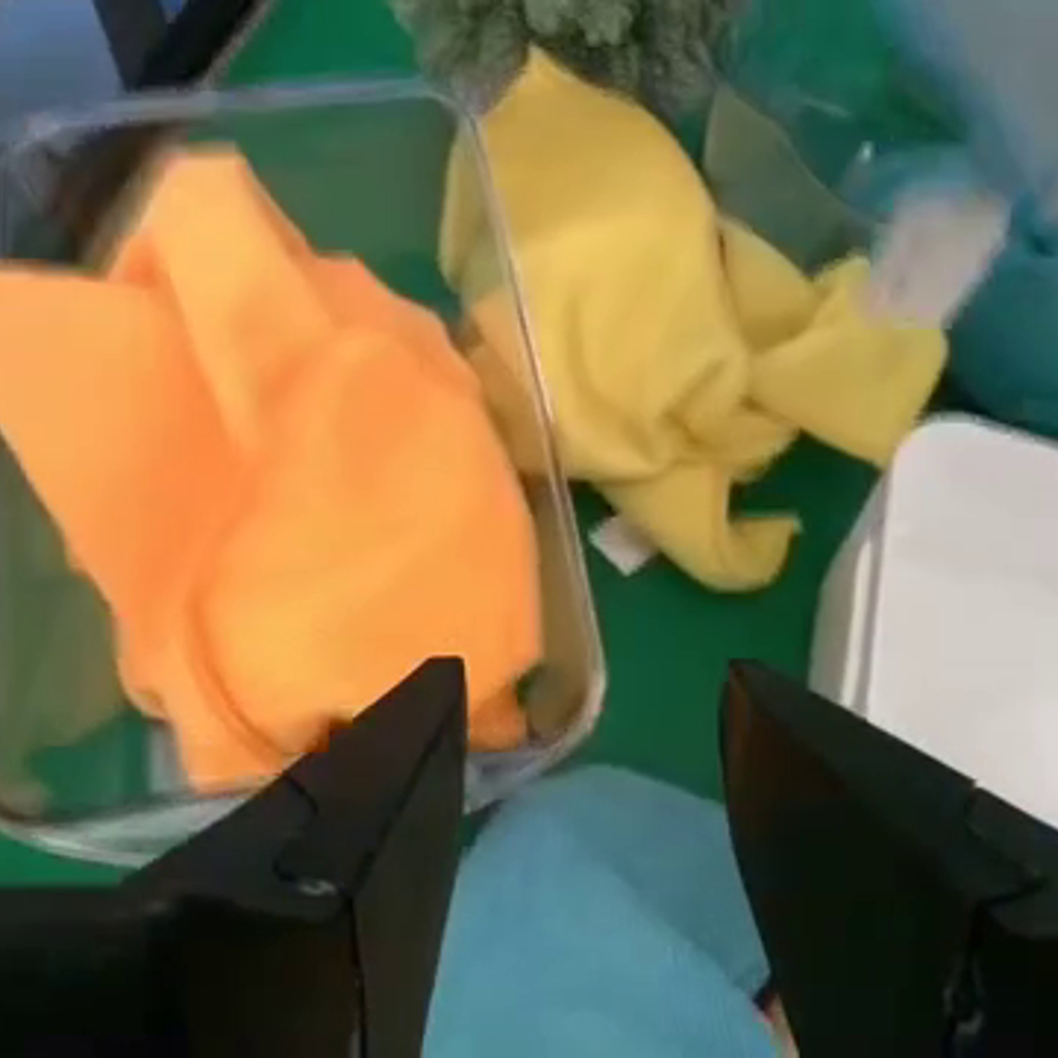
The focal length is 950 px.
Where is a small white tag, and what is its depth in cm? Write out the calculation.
Position in the image: (944, 236)
Edge pixels: (885, 234), (983, 275)
Apparent span = sqrt((983 - 885)^2 + (275 - 234)^2) = 106 px
Physical span ≈ 3.8 cm
Depth = focal length * physical span / apparent span = 950 * 3.8 / 106 = 34.1 cm
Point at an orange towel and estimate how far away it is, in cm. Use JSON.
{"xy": [230, 398], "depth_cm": 24.1}
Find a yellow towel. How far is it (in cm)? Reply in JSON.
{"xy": [709, 354], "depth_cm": 32.3}
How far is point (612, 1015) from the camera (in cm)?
23.6
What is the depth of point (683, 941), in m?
0.247
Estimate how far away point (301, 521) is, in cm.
23.9
